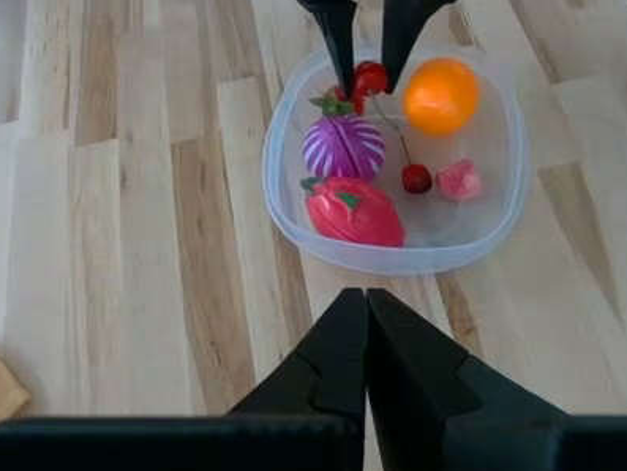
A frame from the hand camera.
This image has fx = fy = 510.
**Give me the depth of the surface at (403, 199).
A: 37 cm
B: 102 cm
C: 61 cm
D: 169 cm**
A

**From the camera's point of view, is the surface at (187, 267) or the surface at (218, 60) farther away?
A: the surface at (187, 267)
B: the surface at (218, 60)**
B

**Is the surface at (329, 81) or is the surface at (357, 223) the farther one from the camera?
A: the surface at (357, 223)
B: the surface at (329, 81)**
B

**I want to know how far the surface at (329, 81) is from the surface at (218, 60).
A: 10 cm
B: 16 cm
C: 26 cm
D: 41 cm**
A

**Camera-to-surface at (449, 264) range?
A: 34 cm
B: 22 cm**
A

